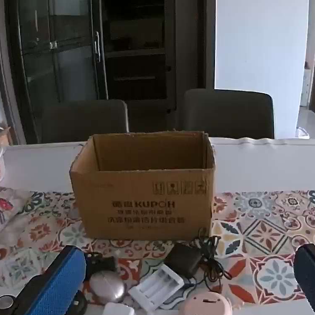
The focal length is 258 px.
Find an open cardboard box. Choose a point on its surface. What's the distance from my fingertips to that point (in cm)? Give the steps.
Where the fingertips would meet: at (190, 244), depth ≈ 12.9 cm
Open cardboard box: at (143, 191), depth ≈ 38.8 cm
Ahead = object depth − fingertip depth = 38.8 − 12.9 = 25.9 cm
Right of the fingertips ≈ -7.0 cm
Down from the fingertips ≈ -1.0 cm
Total distance = √(ahead² + right² + down²) = √(25.9² + (-7.0)² + (-1.0)²) = 26.8 cm
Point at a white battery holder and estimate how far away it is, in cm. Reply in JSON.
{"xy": [157, 286], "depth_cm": 36.3}
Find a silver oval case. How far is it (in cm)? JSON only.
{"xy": [107, 288], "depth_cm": 33.8}
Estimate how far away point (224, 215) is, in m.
0.519
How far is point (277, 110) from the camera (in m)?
1.638
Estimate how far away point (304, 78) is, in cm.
330.8
